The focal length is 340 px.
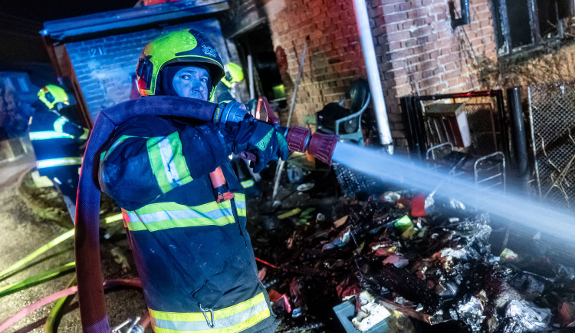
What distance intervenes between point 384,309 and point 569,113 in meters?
3.53

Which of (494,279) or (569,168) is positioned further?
(569,168)

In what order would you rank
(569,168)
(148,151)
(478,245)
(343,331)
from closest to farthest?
1. (148,151)
2. (343,331)
3. (478,245)
4. (569,168)

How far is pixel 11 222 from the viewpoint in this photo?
7727 millimetres

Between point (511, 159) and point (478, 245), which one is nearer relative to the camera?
point (478, 245)

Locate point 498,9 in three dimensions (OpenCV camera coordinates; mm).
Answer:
(3757, -2789, 5977)

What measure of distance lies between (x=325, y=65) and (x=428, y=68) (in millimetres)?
1878

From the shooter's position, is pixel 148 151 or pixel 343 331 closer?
pixel 148 151

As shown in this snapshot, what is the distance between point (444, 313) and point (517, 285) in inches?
31.3

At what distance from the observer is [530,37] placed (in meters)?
6.37

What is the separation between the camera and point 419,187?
16.1 ft

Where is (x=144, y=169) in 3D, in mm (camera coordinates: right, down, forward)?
(-565, 14, 1328)

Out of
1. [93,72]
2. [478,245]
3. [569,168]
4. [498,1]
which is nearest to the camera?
[478,245]

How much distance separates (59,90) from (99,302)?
5097mm

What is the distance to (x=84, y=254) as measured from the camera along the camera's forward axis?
187 centimetres

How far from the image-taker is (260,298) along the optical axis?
1976 mm

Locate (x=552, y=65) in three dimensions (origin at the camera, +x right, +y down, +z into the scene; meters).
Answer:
(5.08, -1.93, 6.44)

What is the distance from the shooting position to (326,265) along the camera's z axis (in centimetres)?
396

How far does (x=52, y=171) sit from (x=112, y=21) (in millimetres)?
3949

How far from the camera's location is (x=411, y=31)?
16.7ft

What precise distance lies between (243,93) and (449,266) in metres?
7.86

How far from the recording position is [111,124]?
1.65 m

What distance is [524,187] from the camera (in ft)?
14.6
